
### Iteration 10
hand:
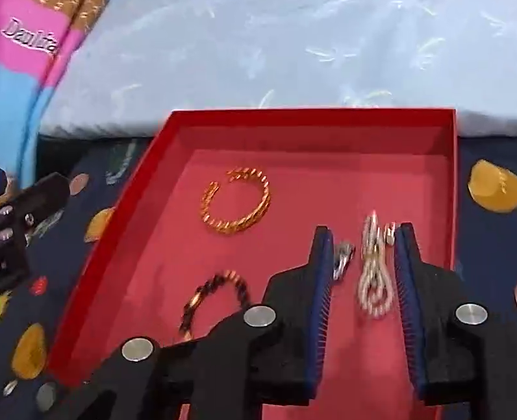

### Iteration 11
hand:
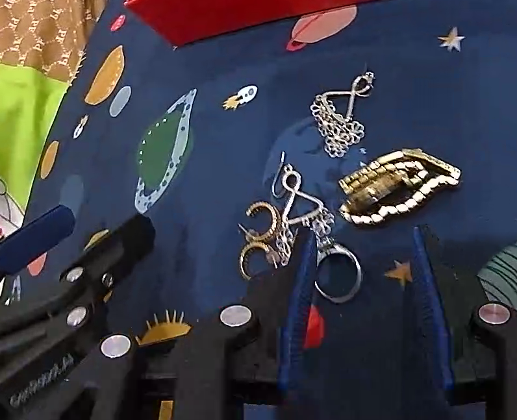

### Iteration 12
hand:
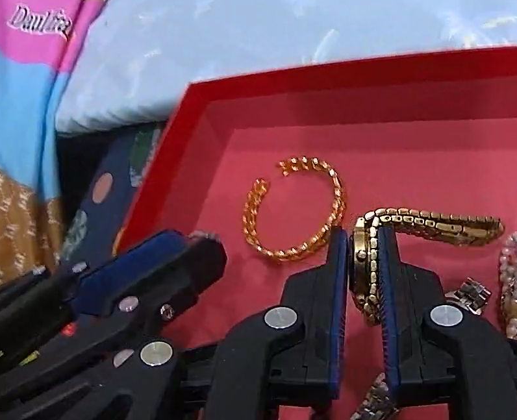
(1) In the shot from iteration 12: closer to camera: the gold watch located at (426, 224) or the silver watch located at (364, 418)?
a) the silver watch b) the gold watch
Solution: b
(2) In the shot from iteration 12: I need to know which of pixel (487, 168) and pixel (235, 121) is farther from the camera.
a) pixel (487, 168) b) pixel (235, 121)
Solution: b
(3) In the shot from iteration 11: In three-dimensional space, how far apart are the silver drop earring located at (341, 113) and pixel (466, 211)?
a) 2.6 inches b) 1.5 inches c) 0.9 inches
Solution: a
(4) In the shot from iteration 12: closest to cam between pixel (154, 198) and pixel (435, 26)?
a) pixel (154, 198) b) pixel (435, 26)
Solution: b
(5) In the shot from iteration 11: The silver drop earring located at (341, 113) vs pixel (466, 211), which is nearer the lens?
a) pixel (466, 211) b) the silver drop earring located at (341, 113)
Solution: a
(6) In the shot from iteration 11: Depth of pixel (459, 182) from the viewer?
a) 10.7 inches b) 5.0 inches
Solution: b
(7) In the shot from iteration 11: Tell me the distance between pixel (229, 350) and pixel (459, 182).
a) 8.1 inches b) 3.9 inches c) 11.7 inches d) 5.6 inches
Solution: b
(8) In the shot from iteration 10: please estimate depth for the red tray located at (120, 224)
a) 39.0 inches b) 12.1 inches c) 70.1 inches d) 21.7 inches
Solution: b
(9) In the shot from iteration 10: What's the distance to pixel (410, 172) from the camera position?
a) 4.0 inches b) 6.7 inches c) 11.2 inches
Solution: c
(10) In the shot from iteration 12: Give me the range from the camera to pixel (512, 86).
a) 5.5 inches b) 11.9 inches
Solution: a
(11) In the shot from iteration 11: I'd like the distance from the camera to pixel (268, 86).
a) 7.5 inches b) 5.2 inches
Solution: a
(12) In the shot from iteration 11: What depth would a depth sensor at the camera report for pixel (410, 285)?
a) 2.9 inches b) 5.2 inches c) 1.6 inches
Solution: b
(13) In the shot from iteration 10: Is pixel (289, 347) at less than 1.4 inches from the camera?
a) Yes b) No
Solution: b
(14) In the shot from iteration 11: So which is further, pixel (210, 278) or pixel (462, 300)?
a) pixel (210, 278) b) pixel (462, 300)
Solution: a
